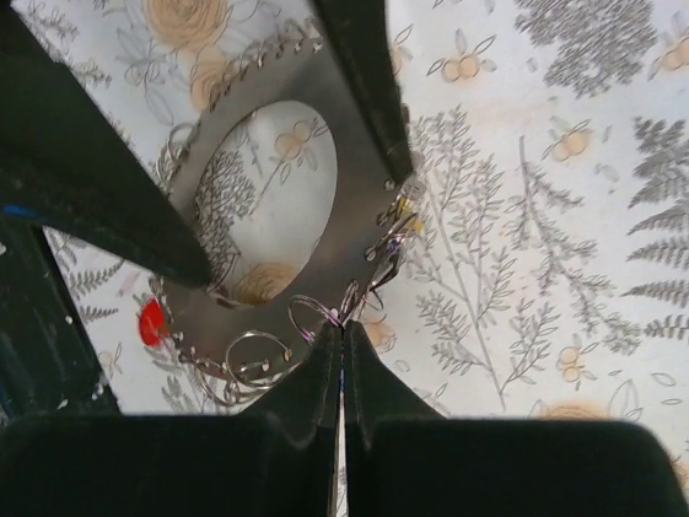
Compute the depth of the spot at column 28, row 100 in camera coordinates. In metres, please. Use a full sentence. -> Along the camera's viewing axis, the spot at column 28, row 100 is 0.093 m out.
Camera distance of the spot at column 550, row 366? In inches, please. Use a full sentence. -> From the viewpoint of this photo, the spot at column 550, row 366 is 9.6 in away.
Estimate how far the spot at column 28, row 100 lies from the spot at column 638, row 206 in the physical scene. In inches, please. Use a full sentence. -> A straight line from the spot at column 638, row 206 to the spot at column 28, row 100 would be 9.4 in long.
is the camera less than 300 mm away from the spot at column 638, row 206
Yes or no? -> yes
